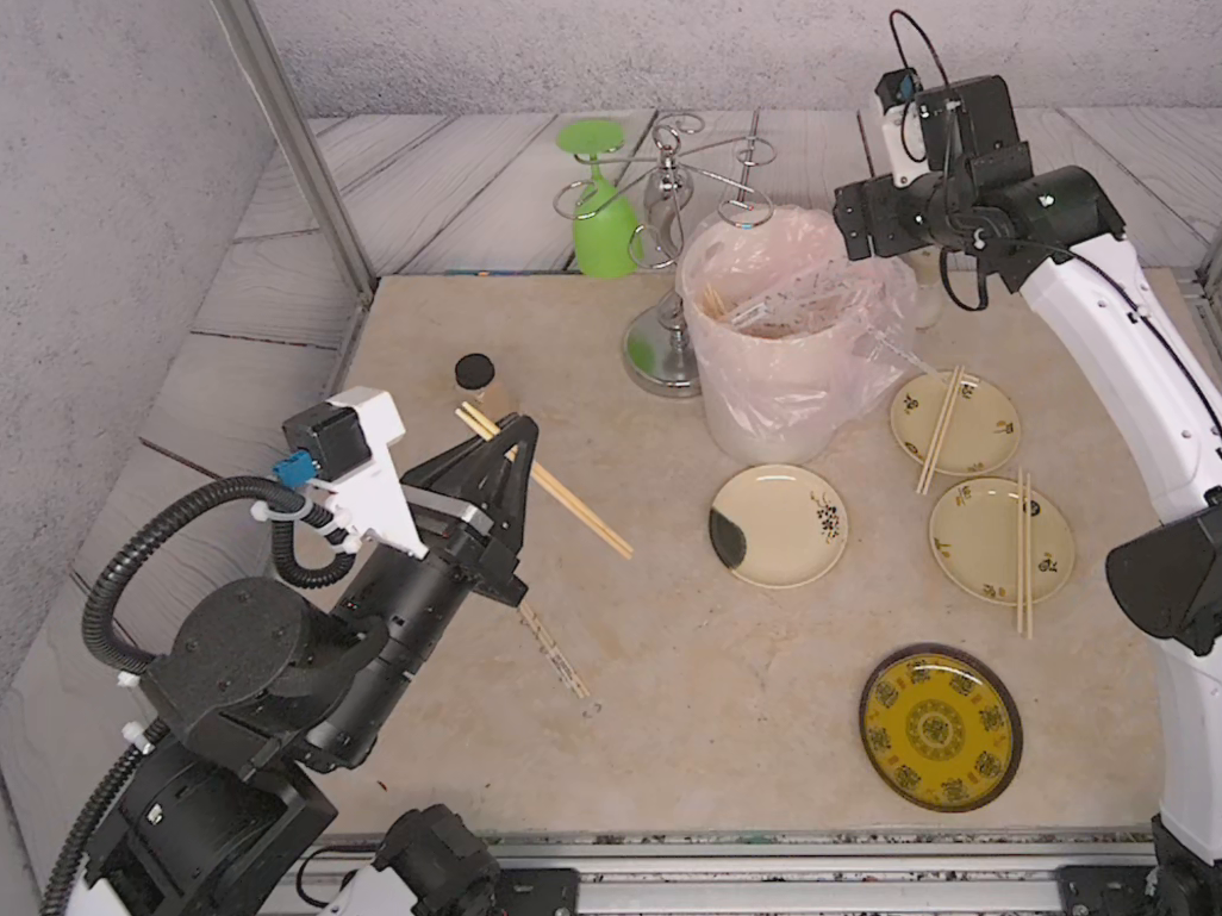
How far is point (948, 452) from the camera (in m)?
1.038
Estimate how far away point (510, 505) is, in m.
0.537
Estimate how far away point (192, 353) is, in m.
0.890
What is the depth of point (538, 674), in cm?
88.7
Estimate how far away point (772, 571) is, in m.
0.939
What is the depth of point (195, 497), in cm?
36.6
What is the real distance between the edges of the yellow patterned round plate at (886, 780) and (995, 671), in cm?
14.8
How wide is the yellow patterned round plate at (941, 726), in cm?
14.7
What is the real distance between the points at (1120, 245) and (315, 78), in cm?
90.5
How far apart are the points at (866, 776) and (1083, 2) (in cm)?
82.3
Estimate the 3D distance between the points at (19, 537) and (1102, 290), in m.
0.797
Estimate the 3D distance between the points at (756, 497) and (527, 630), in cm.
27.8
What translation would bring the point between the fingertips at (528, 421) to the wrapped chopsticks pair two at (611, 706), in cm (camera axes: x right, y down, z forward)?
0.7, 30.2, 30.9
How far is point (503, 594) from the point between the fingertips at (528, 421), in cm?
11.0
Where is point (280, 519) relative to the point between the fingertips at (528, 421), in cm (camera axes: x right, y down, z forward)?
-9.2, 3.8, -11.9
